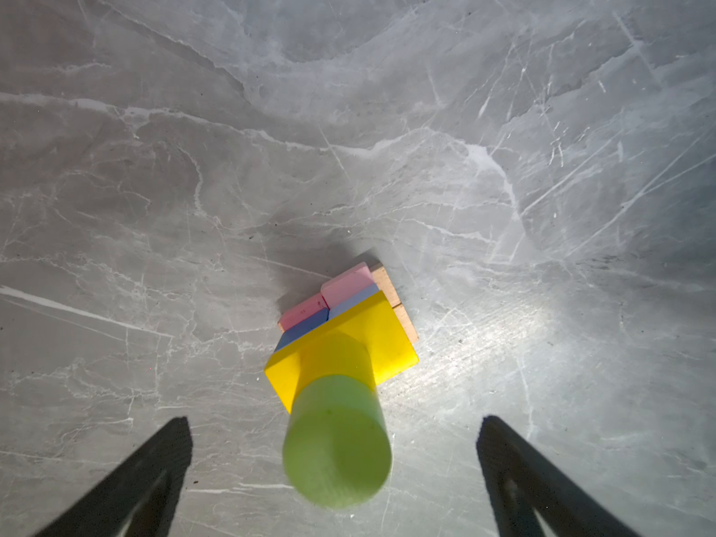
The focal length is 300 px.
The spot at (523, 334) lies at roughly 21.0 cm from the camera.
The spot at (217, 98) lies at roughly 17.5 cm from the camera.
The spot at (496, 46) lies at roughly 17.9 cm from the camera.
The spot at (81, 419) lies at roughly 20.7 cm from the camera.
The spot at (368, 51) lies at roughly 17.6 cm from the camera.
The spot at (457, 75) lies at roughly 18.0 cm from the camera.
